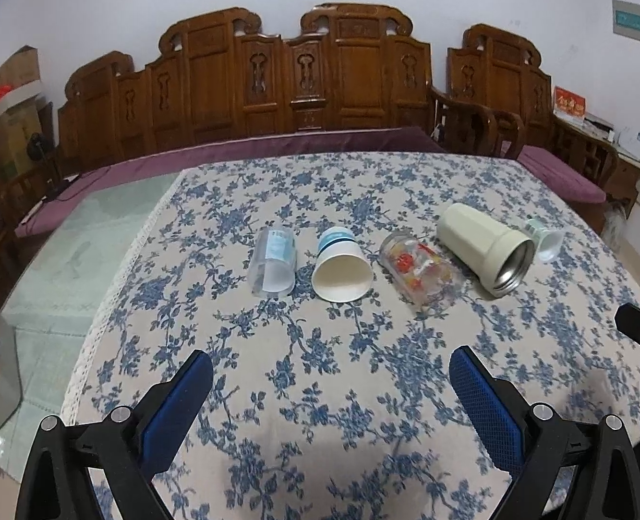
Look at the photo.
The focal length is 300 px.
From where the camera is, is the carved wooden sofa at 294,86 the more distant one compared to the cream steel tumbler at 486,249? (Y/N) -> Y
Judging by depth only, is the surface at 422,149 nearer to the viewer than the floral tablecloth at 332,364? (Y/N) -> N
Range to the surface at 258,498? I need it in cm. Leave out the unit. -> 18.9
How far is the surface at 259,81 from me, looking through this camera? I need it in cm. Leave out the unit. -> 117.1
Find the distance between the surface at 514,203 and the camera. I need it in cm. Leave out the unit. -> 54.3
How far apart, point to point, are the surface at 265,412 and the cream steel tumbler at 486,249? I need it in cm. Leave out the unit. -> 31.4
